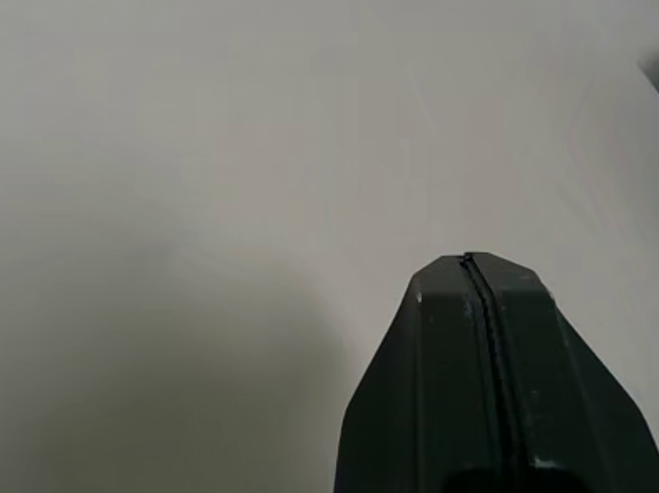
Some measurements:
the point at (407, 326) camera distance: 7.3 centimetres
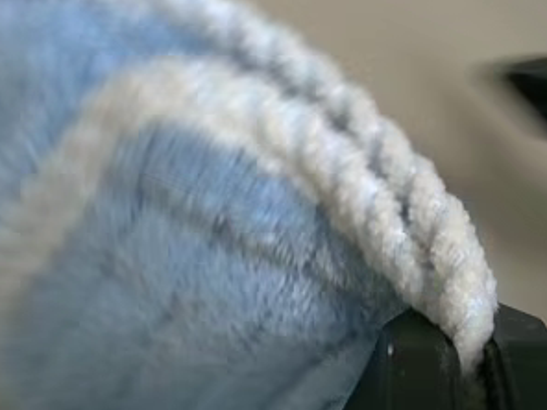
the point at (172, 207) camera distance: 9.7 centimetres
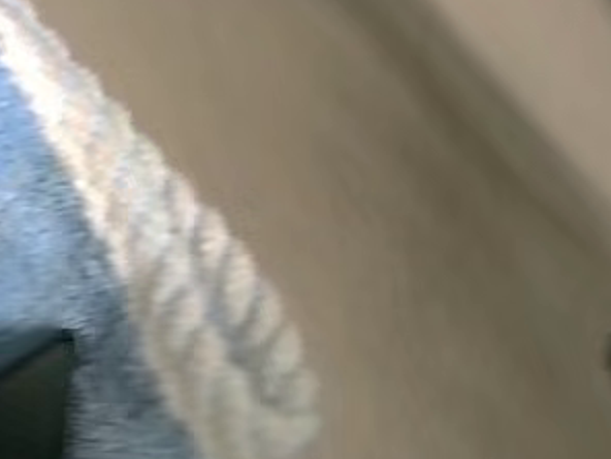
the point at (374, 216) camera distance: 22.6 centimetres
